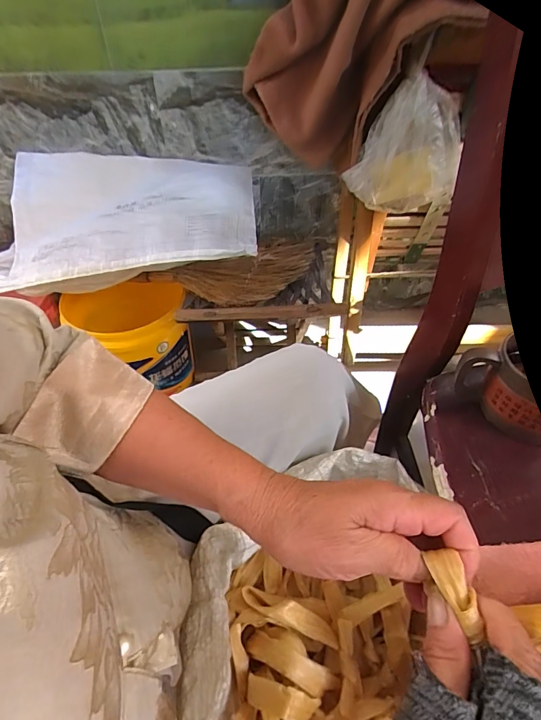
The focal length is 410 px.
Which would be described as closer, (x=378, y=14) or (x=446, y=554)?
(x=446, y=554)

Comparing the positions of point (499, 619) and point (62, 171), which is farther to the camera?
point (62, 171)

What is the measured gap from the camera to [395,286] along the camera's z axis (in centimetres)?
118.2

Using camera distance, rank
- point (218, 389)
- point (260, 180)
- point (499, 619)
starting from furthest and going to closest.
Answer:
point (260, 180)
point (218, 389)
point (499, 619)

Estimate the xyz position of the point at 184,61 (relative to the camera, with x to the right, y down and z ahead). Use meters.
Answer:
(-0.176, -0.614, 0.850)

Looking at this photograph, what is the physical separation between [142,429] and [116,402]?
0.081 ft

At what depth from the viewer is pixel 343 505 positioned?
23.0 centimetres

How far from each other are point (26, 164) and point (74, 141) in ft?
0.35

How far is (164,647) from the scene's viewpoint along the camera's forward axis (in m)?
0.27

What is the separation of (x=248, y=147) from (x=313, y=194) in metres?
0.18

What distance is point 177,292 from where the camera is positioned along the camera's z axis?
101.5 cm

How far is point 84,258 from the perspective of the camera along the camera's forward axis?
0.74 meters

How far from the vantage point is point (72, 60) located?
0.80m

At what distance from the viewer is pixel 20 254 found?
0.83m

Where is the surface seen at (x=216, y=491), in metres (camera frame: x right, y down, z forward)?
(-0.033, 0.081, 0.255)

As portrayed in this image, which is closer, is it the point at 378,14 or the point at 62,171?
the point at 378,14

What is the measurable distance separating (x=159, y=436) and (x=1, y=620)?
0.15m

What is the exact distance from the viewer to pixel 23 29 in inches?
29.22

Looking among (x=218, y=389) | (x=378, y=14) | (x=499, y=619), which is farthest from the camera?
(x=378, y=14)

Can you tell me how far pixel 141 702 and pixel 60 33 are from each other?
38.96 inches

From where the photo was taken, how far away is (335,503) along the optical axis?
0.763 feet

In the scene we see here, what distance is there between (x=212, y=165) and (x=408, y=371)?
61.7cm

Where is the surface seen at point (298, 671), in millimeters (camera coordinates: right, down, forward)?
(26, 294, 390)
